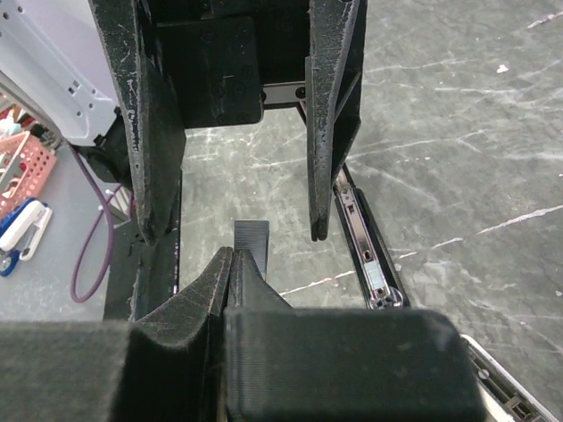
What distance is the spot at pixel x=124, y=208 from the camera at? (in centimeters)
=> around 60.7 centimeters
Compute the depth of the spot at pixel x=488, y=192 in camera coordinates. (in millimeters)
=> around 380 millimeters
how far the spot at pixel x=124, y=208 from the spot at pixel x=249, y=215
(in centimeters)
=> around 24.2 centimeters
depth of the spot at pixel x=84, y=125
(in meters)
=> around 0.446 meters
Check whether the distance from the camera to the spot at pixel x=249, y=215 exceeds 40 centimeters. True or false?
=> true
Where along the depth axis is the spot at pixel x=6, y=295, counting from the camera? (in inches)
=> around 24.6 inches
